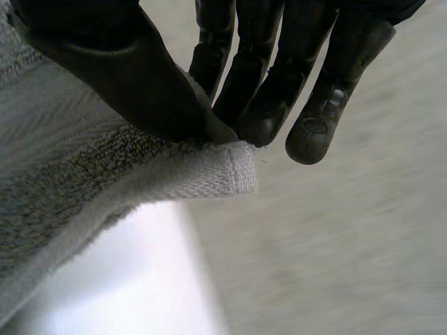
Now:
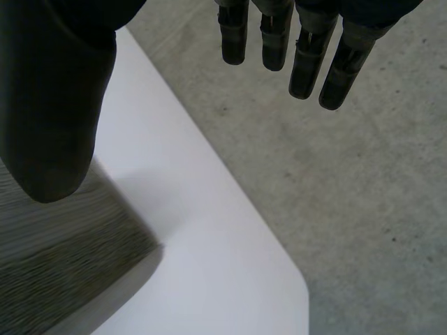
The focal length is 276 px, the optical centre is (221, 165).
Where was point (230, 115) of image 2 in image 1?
[216, 212]
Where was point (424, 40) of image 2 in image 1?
[427, 197]
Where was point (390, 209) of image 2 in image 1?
out of view
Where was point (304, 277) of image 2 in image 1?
out of view
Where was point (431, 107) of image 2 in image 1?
[429, 270]
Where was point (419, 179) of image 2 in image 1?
out of view
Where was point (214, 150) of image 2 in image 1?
[189, 243]
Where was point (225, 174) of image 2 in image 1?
[193, 273]
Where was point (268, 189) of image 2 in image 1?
[235, 304]
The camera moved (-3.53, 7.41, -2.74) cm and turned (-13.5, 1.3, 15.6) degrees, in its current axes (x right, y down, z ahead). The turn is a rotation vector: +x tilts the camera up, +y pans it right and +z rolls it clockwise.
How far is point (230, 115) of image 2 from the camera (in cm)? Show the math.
Match in image 1: (216, 212)
Lens distortion: small
With the camera's turn undone = (216, 212) rotated by (13.5, -1.3, -15.6) degrees = (214, 148)
Parallax in y = 148 - 115 = 33 px
Pixels from centre = 148 - 165 = -17 px
Depth = (focal length × move down - pixels from centre × move ahead) / parallax = (276 × 7.41 - (-17) × (-2.74)) / 33 = (2045.16 - 46.58) / 33 = 1998.58 / 33 = 60.6 cm
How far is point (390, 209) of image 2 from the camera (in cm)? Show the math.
Match in image 1: out of view, so can't triangulate
Estimated depth ≈ 55.2 cm
